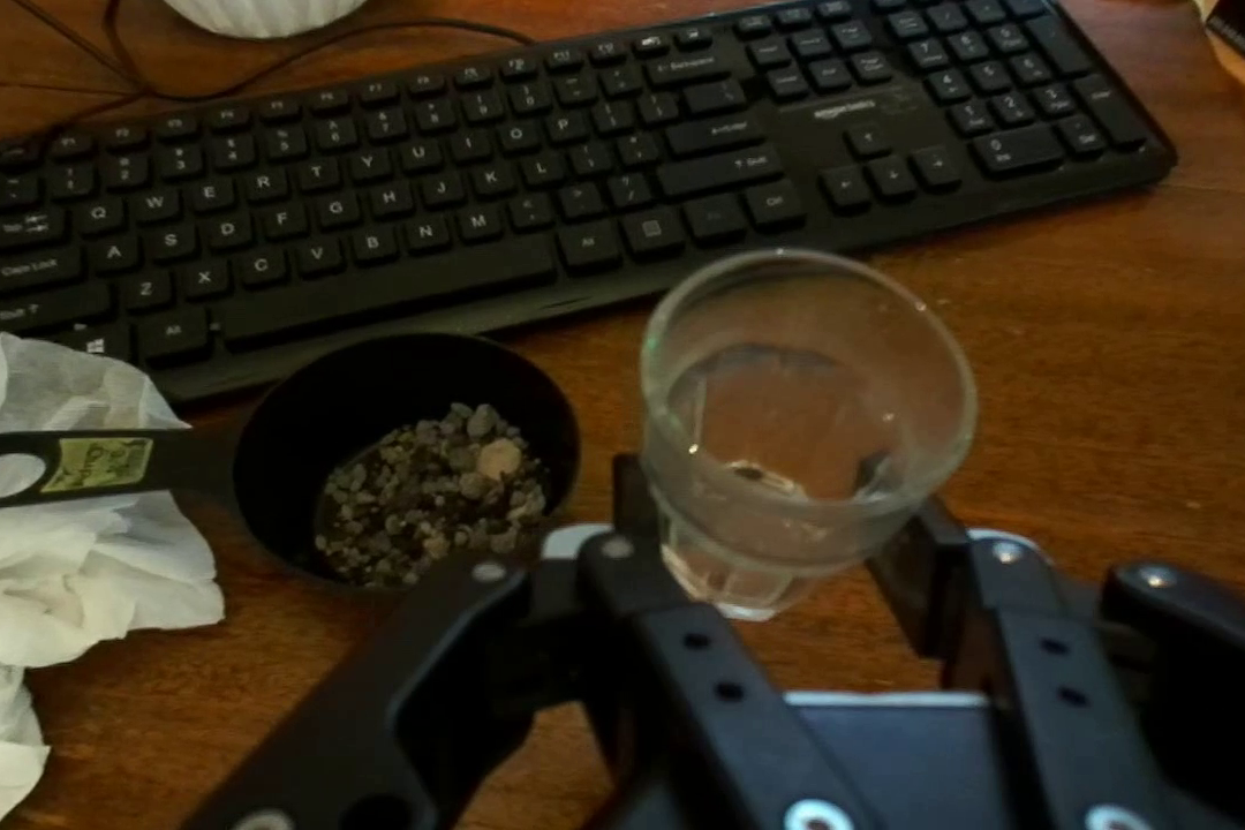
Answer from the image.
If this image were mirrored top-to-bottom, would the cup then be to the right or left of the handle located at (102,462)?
right

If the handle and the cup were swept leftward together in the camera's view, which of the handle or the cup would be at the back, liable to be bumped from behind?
the cup

